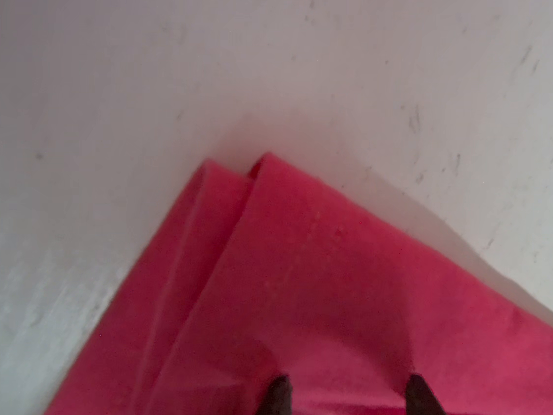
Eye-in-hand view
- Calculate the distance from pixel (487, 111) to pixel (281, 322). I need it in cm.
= 8.1
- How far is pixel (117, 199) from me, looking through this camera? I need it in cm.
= 8.4
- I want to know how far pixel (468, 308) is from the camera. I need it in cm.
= 9.3
